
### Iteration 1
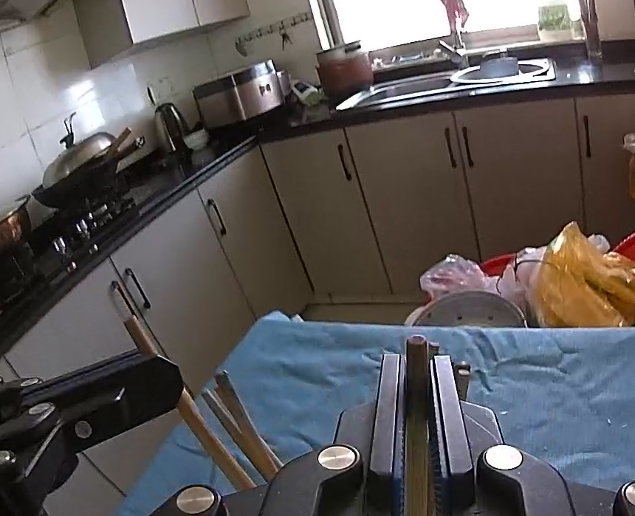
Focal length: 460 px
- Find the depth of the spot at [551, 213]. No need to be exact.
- 1.3 metres
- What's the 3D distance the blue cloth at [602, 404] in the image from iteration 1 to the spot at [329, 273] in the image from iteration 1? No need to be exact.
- 1.5 metres
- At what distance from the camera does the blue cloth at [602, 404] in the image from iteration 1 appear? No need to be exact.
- 0.3 metres

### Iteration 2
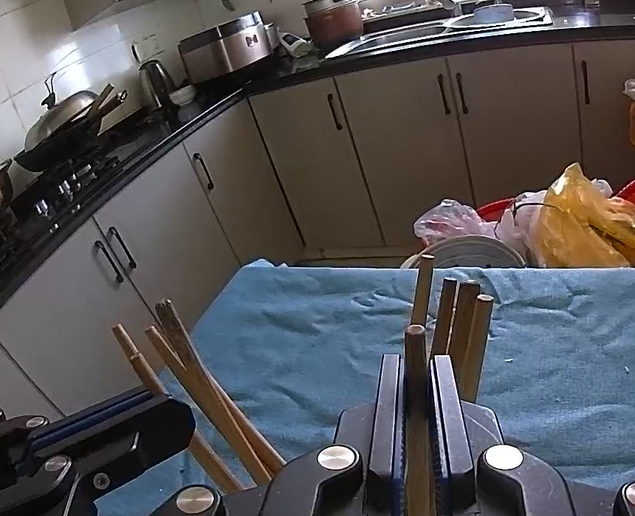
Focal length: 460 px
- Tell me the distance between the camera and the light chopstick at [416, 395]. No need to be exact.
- 0.1 metres
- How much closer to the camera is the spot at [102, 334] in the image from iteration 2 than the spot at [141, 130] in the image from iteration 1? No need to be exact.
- 0.7 metres
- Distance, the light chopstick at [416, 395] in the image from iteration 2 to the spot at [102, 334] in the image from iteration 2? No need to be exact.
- 1.1 metres

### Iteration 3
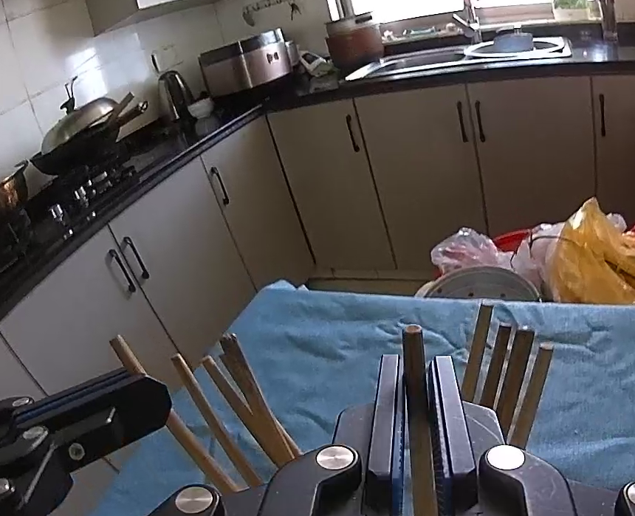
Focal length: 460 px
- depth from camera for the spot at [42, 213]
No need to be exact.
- 1.2 metres
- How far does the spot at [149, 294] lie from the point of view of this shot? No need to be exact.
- 1.2 metres
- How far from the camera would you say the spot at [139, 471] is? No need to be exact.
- 0.4 metres

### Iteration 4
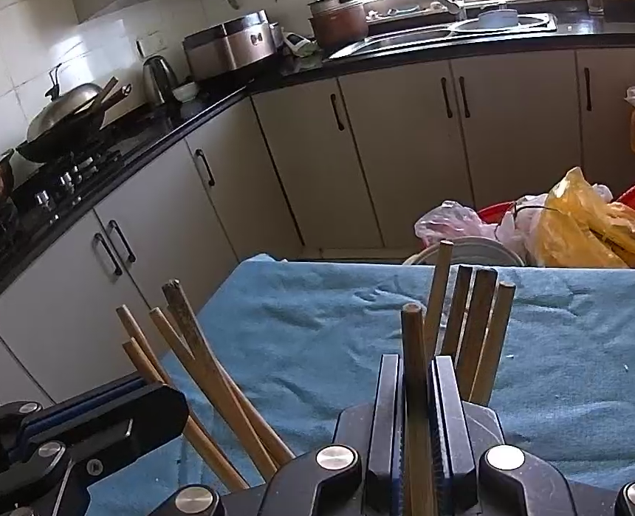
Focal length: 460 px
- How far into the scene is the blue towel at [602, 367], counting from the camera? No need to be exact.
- 0.3 metres
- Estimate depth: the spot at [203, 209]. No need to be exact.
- 1.4 metres
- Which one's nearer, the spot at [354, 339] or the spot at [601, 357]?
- the spot at [601, 357]
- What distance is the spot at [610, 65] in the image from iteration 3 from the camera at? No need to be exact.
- 1.0 metres
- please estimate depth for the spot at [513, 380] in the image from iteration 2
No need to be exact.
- 0.3 metres

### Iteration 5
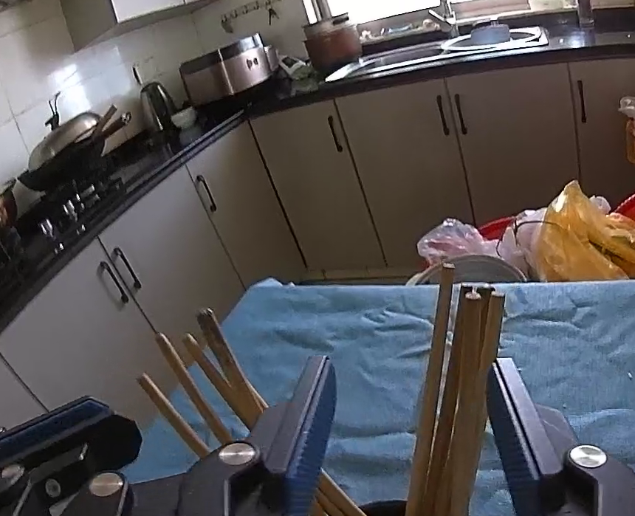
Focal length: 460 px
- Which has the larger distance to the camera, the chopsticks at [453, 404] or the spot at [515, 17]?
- the spot at [515, 17]
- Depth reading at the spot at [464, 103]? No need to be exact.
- 1.2 metres
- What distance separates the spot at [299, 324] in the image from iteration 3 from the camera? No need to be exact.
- 0.5 metres
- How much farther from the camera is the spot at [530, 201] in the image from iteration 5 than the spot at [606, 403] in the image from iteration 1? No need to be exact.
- 1.0 metres
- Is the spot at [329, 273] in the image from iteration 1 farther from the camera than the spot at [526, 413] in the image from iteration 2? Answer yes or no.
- yes
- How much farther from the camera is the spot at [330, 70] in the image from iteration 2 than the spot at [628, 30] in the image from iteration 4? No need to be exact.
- 0.4 metres
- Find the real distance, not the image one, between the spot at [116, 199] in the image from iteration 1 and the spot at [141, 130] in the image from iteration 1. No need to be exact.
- 0.6 metres
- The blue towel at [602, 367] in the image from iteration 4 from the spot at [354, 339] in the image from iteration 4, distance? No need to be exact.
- 0.2 metres
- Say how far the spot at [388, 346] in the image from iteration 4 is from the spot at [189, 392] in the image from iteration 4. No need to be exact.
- 0.2 metres
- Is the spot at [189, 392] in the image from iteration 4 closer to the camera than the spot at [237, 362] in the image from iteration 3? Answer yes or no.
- no
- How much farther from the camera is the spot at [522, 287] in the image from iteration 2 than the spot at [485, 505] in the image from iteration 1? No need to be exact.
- 0.3 metres
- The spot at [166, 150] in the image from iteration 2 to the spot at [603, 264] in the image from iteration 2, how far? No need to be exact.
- 1.1 metres
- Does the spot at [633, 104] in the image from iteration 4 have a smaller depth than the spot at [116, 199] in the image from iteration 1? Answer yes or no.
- yes
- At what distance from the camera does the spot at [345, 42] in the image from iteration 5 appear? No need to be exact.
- 1.6 metres
